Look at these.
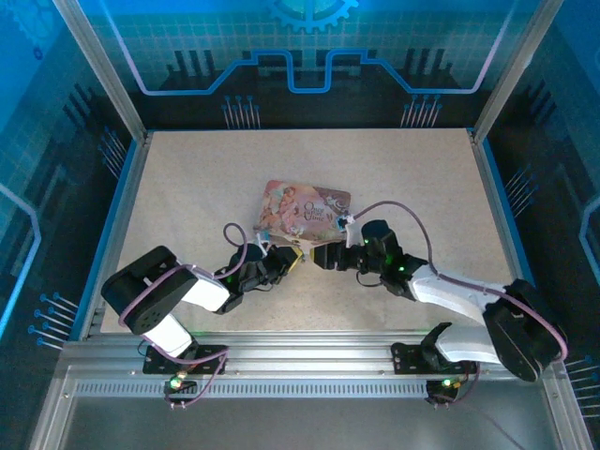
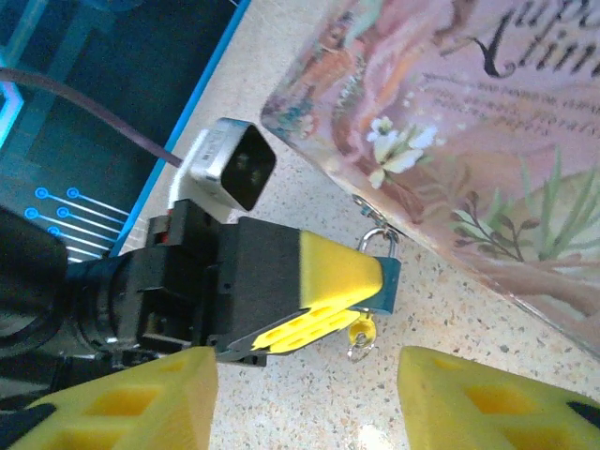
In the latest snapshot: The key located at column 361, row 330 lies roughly 12.5 cm from the fingertips.
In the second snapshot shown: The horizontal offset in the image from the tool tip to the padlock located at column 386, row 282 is 3.7 cm right.
